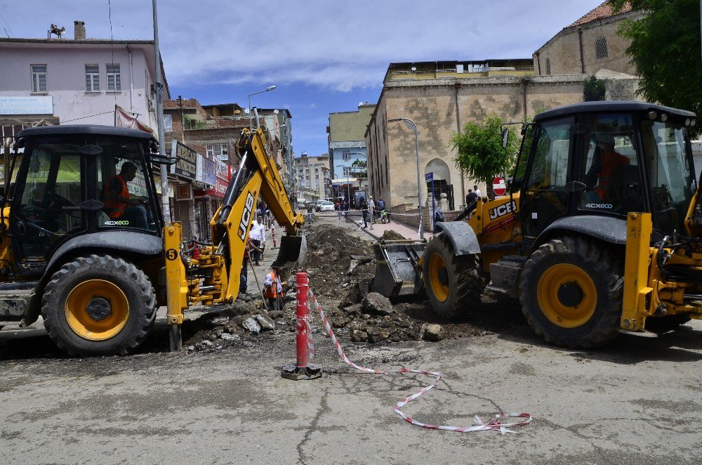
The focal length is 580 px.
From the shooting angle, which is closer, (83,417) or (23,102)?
(83,417)

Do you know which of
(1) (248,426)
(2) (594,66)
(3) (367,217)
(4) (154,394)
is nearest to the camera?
(1) (248,426)

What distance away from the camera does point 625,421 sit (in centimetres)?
438

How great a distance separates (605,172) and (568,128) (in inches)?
27.8

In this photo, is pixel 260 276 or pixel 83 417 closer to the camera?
pixel 83 417

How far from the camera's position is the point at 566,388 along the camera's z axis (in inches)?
204

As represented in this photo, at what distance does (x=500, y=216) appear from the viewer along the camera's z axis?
8375 millimetres

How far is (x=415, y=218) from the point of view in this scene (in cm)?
3122

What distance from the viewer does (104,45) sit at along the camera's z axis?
29344 mm

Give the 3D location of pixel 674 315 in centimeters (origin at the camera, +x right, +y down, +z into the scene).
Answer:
(359, 92, 639)

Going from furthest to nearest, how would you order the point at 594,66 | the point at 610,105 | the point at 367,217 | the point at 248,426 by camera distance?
the point at 594,66 → the point at 367,217 → the point at 610,105 → the point at 248,426

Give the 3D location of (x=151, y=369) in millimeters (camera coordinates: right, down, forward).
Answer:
(-2166, 1481, 6242)

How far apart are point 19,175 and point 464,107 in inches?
1524

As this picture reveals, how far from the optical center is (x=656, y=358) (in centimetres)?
603

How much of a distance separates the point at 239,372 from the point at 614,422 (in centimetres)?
357

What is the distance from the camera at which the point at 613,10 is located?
54.5ft

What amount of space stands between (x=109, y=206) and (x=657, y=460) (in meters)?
6.23

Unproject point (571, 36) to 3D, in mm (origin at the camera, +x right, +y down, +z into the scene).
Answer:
(17368, -15435, 45281)

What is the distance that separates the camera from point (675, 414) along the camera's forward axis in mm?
4477

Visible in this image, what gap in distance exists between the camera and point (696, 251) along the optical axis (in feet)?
19.2

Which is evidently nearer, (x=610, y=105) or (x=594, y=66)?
(x=610, y=105)

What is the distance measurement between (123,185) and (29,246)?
131 cm

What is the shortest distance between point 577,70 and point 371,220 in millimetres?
25489
